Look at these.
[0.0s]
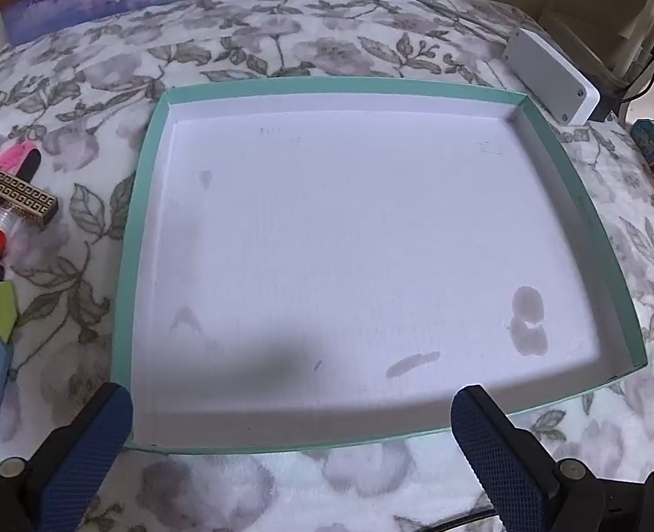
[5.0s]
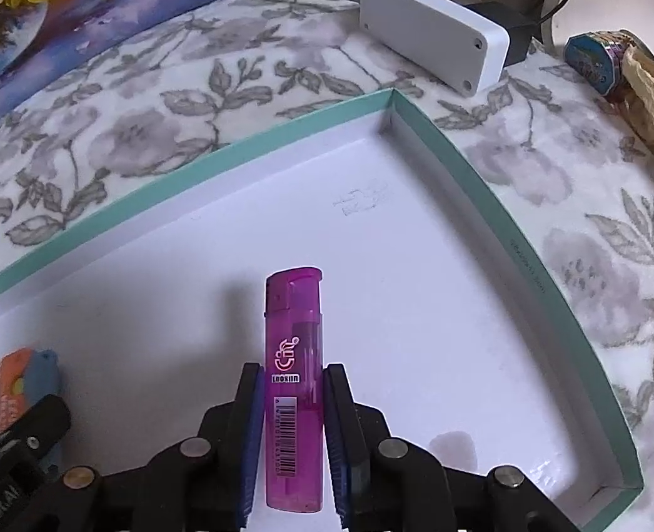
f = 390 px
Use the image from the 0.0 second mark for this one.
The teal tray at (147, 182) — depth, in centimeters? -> 20.8 cm
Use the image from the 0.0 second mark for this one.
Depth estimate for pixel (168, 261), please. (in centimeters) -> 20.7 cm
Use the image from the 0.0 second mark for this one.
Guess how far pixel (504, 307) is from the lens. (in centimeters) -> 21.0 cm
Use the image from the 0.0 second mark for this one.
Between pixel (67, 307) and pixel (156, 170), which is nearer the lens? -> pixel (67, 307)
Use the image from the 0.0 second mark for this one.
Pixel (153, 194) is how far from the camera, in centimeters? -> 21.8 cm
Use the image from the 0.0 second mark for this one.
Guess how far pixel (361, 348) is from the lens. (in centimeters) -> 19.3 cm
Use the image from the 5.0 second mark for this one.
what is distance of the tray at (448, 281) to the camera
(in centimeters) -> 17.2 cm
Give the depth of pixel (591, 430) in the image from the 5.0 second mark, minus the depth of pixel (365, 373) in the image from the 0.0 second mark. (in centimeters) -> -5.5 cm
